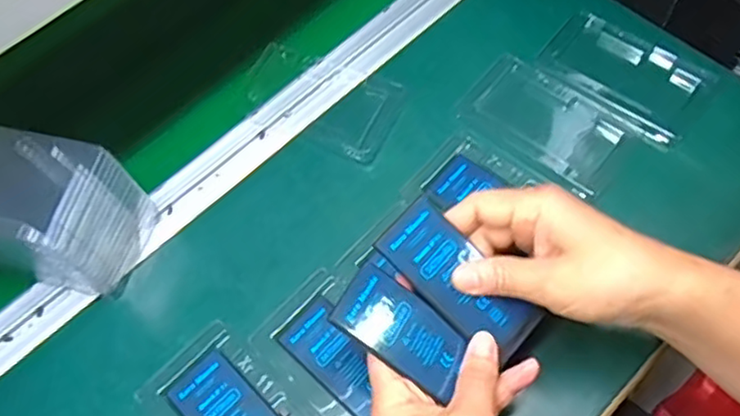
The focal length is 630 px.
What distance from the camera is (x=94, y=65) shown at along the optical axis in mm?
1047

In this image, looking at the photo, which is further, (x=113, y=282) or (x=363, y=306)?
(x=113, y=282)

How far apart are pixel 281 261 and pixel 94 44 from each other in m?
0.762

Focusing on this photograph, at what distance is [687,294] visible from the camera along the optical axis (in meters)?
0.327

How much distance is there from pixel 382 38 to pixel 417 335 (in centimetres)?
28.1

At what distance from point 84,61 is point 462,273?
2.931ft

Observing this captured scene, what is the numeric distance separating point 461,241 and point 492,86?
0.185 metres

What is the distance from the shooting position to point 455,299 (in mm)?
364

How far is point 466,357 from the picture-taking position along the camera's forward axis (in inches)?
13.90

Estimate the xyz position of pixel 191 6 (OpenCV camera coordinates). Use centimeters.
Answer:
(-30.0, -33.9, 106.6)

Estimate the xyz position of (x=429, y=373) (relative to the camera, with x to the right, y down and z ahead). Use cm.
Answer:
(3.2, 9.1, 34.8)

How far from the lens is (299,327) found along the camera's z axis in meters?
0.425

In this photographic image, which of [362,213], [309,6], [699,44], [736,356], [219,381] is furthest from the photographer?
[309,6]

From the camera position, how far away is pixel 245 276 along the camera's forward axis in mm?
446

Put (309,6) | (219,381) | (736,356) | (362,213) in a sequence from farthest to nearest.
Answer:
(309,6) → (362,213) → (219,381) → (736,356)

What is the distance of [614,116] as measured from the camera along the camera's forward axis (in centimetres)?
48.7

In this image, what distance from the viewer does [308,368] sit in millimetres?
413

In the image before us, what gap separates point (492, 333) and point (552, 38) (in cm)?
27.7

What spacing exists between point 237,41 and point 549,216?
88.4 cm

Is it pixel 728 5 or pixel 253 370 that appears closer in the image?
pixel 253 370

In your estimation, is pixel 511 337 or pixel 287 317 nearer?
pixel 511 337

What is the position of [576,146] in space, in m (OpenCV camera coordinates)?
(0.157, -0.047, 0.481)

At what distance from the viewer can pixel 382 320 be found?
35.2 cm
